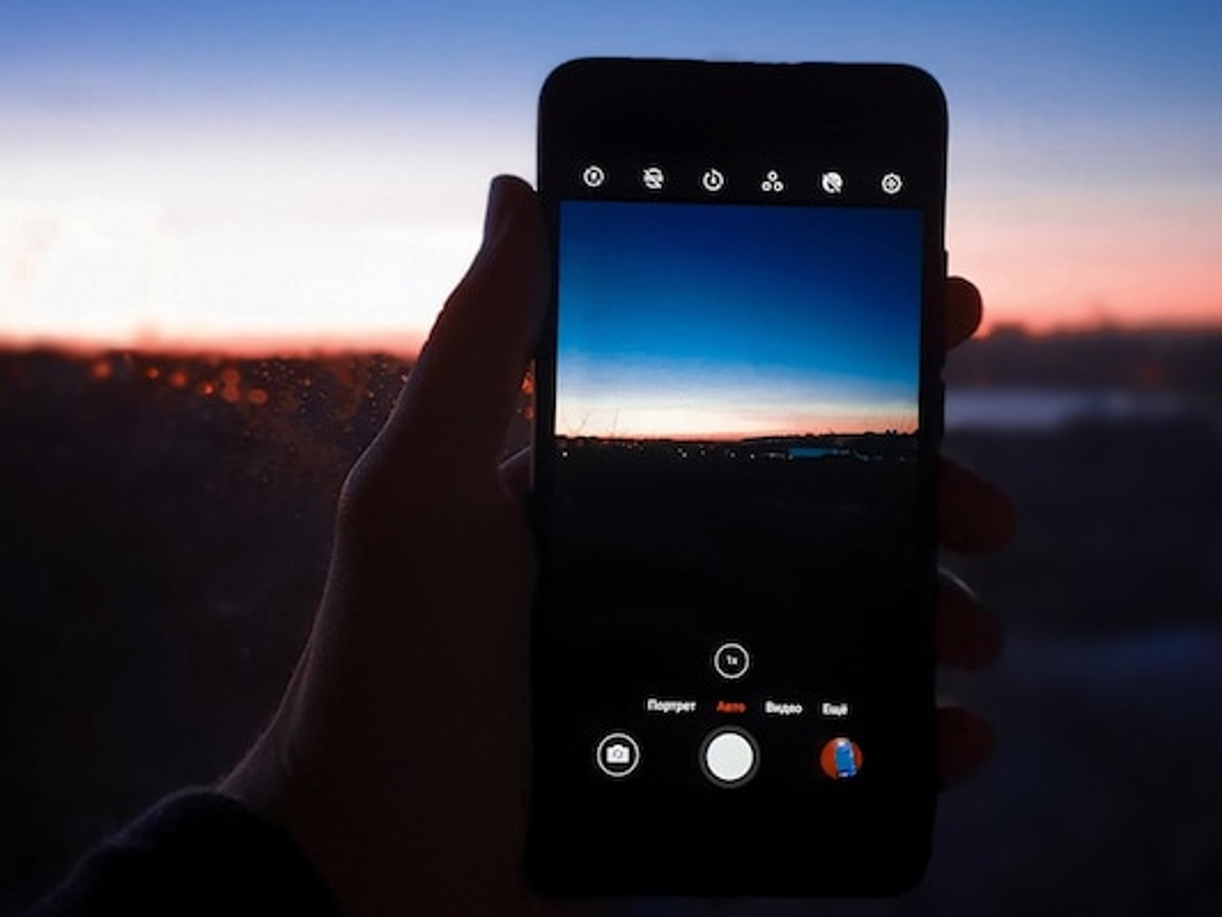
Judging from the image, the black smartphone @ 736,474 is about 15.7 centimetres long.
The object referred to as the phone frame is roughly 15.7 centimetres long.
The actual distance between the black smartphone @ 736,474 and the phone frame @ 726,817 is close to 6.5 centimetres.
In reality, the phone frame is 7.6 centimetres wide.
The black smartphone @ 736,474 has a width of 7.5 centimetres.
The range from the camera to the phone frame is 39.2 centimetres.
